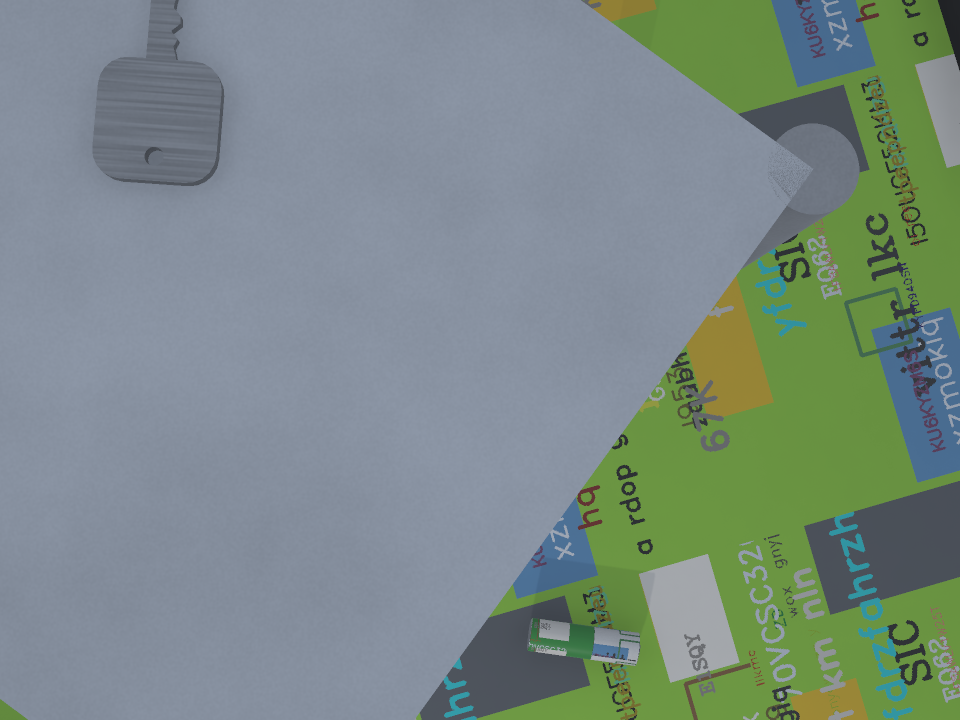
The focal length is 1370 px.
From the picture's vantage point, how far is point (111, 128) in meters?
0.29

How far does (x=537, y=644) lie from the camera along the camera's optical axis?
86.9 centimetres

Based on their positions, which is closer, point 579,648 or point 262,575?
point 262,575

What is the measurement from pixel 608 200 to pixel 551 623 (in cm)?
61.5

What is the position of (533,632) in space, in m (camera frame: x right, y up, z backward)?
(0.034, -0.173, -0.869)

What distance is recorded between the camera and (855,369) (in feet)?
2.97

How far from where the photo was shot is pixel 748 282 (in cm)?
90.8

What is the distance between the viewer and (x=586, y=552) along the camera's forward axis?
89.3cm

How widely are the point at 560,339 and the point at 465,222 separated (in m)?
0.03

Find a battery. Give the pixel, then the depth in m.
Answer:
[583, 641], 0.869 m

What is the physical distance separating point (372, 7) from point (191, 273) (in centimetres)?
6.9

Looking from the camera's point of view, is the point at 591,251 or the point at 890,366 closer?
the point at 591,251

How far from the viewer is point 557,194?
29.4cm

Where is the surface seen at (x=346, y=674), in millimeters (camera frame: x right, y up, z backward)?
(-28, -66, -286)

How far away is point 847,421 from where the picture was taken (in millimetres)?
903

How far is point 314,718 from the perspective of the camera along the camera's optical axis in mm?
286

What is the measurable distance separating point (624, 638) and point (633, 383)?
60.8 cm
